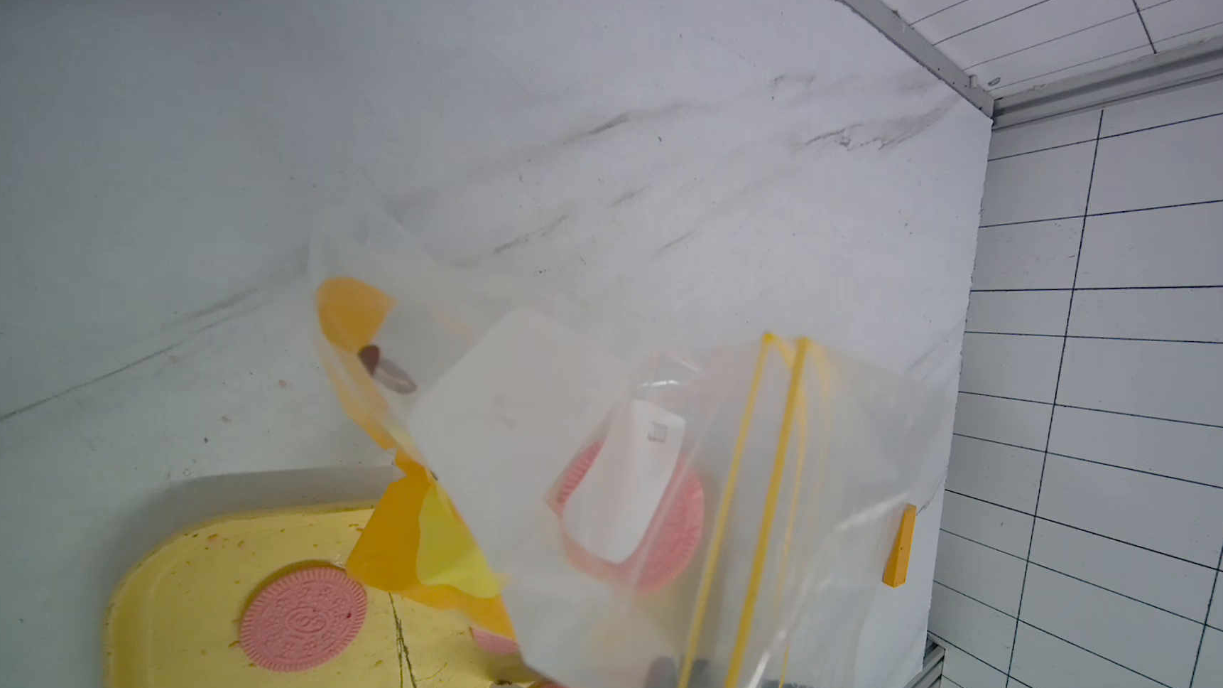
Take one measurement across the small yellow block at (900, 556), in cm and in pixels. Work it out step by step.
True span ≈ 9.6 cm
Edge pixels: (892, 586), (915, 506)
Apparent span = √((915 − 892)² + (586 − 506)²) = 83 px
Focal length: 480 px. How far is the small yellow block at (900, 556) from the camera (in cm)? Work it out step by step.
Distance from the camera = focal length × true span / apparent span = 480 × 9.6 / 83 = 55.5 cm
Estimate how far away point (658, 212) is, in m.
0.296
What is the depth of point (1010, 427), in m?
0.640
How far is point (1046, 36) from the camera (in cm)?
47.1
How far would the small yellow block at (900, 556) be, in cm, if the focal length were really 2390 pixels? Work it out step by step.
Distance from the camera = focal length × true span / apparent span = 2390 × 9.6 / 83 = 276.4 cm
